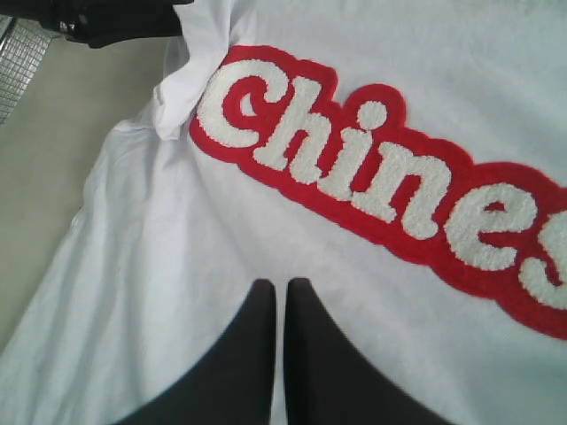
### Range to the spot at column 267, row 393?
6.8 cm

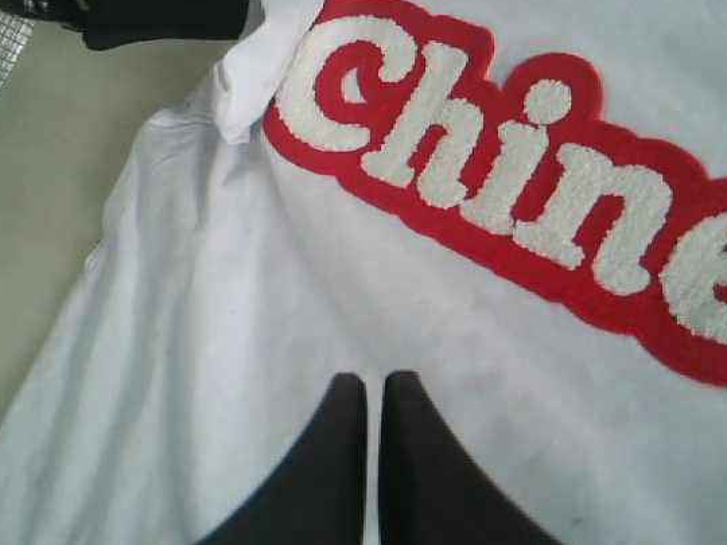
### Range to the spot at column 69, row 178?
38.6 cm

